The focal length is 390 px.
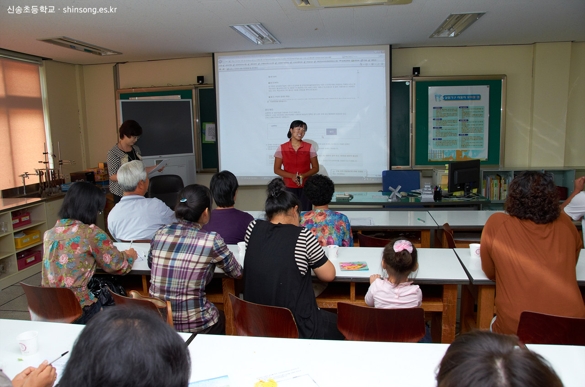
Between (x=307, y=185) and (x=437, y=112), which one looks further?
(x=437, y=112)

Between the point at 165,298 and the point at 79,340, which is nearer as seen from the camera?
the point at 79,340

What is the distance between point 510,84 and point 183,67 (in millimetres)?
4754

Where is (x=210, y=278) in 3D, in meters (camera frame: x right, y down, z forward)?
(-0.45, 0.46, 2.13)

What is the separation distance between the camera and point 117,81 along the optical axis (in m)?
6.28

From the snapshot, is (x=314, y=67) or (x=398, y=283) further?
(x=314, y=67)

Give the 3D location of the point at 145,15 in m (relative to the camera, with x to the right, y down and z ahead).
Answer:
(-1.43, -1.73, 3.82)

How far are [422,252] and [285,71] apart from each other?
379 centimetres

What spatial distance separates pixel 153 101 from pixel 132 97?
0.69 metres

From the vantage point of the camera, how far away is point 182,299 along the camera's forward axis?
198 cm

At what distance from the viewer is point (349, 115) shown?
5551 mm

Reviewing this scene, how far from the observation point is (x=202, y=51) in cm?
565

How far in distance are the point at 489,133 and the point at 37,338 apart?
5.67m

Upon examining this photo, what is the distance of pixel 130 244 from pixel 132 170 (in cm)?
54

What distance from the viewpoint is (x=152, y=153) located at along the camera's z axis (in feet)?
18.8

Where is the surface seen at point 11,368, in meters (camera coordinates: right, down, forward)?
(-1.01, 0.63, 1.41)

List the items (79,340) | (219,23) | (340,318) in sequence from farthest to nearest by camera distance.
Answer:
(219,23), (340,318), (79,340)

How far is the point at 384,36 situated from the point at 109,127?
4485 mm

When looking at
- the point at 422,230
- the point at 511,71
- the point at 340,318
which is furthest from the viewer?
the point at 511,71

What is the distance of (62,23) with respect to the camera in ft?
13.0

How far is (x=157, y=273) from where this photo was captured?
1970 millimetres

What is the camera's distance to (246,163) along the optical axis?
589 centimetres

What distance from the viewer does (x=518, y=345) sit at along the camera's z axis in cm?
73
